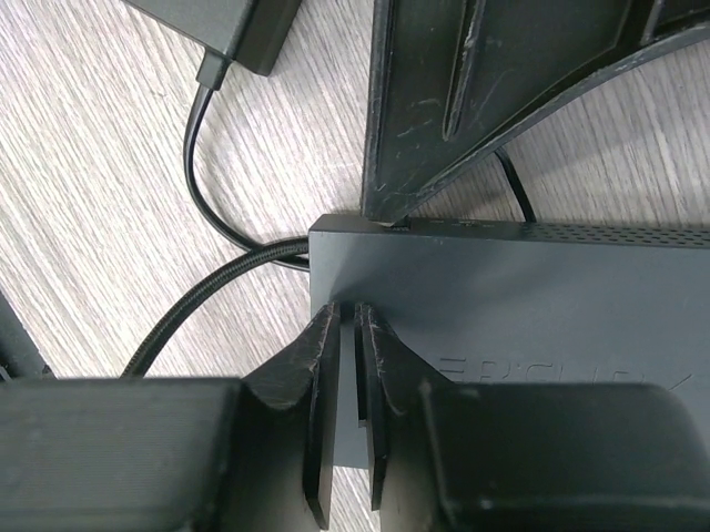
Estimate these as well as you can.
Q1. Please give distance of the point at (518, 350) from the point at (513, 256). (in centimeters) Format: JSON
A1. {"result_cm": 3.4}

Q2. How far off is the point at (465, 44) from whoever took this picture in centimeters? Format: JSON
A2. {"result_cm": 10.4}

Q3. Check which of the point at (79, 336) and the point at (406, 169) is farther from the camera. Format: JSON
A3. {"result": "point at (79, 336)"}

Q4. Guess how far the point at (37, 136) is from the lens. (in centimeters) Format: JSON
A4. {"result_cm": 17.3}

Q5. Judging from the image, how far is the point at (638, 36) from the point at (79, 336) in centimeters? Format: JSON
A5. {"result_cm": 23.1}

